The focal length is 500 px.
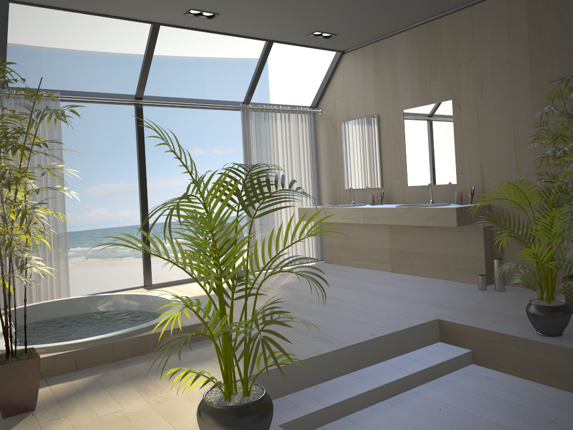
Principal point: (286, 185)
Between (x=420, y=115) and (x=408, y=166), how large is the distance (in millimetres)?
583

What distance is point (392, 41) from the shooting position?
18.7ft

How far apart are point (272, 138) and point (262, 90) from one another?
10.9 metres

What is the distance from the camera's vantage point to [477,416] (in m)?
2.69

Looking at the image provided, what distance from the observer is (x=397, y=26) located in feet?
18.0

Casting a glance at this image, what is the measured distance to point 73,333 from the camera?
376 cm

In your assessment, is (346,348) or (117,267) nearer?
(346,348)

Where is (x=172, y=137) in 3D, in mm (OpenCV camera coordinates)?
(-3691, -1541, 15976)

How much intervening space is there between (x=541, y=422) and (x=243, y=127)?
14.6ft

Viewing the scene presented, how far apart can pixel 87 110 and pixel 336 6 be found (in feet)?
39.6

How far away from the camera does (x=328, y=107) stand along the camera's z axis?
6692 millimetres

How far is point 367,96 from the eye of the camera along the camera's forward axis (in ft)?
20.0

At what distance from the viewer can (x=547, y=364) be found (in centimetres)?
303

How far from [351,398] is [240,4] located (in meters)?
3.48

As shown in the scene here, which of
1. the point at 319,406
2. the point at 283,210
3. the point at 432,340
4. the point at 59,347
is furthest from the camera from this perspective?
the point at 283,210

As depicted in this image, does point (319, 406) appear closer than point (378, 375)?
Yes

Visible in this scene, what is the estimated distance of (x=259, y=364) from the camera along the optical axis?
1871 mm

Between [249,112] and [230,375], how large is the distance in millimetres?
4539

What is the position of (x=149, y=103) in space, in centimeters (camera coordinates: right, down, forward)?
(-150, -89, 544)

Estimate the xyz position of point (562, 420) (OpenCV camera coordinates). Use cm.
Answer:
(144, 123, 259)

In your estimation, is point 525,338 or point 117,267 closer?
point 525,338

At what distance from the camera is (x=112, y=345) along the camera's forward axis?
311cm

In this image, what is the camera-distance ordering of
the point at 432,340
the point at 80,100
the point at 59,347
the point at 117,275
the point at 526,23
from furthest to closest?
the point at 117,275 > the point at 80,100 > the point at 526,23 > the point at 432,340 > the point at 59,347
